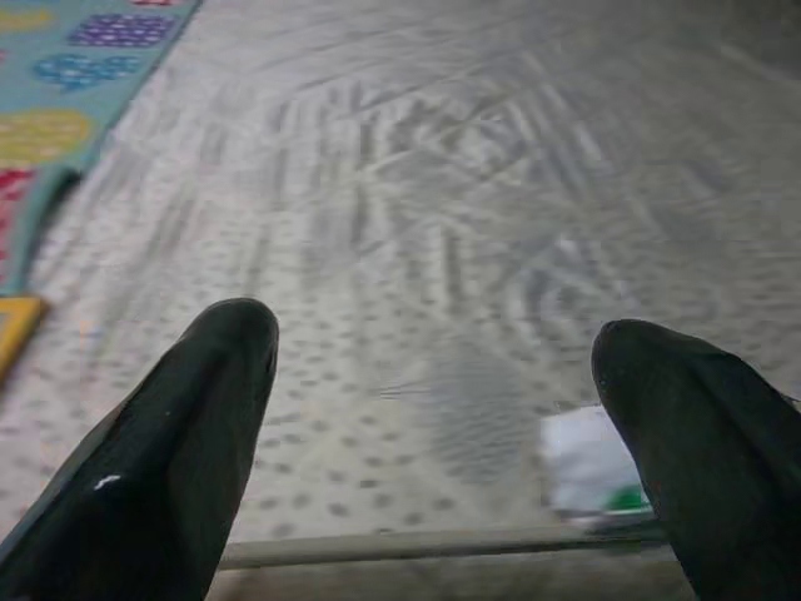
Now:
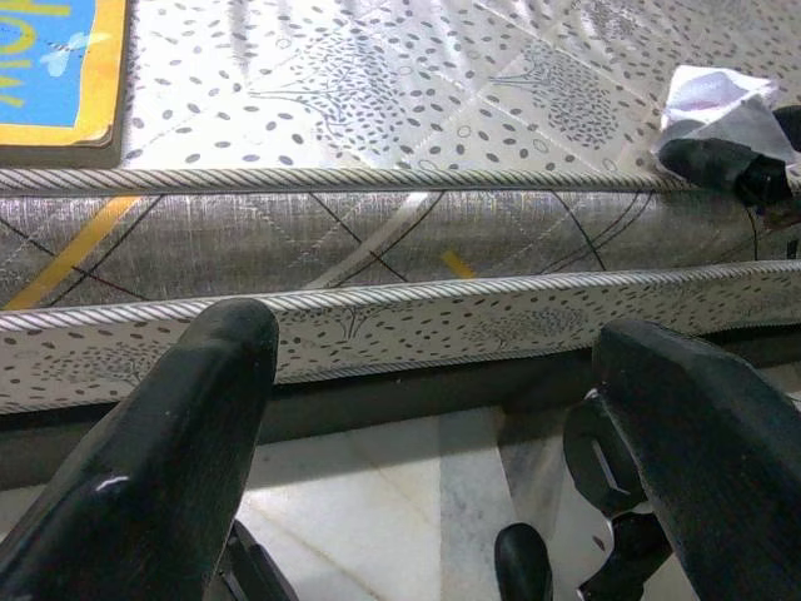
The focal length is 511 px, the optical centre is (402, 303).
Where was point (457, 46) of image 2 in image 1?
[346, 353]
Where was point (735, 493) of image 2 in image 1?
on the gripper
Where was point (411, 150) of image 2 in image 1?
hidden
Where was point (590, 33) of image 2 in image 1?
[517, 313]
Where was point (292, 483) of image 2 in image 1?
out of view
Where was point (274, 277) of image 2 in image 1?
out of view
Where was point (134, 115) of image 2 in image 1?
out of view
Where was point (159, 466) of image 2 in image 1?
on the gripper
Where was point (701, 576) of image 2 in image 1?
on the gripper
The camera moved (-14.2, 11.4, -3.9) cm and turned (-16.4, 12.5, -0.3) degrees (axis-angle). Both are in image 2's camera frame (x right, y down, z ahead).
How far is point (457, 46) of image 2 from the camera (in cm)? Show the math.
Same point in image 1: (346, 353)
Lens distortion: small
Corrected for the turn = (346, 353) rotated by (16.4, -12.5, 0.3) degrees = (226, 203)
Parallax in x = 226 − 457 = -231 px
Pixels from centre = 226 − 402 = -176 px
Depth = (focal length × move right − pixels from centre × move ahead) / parallax = (511 × (-14.2) − (-176) × (-3.9)) / (-231) = (-7256.2 − 686.4) / (-231) = -7942.6 / (-231) = 34.4 cm
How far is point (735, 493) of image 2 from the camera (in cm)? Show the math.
Same point in image 1: it moves with the camera, so can't triangulate
Estimated depth ≈ 6.4 cm
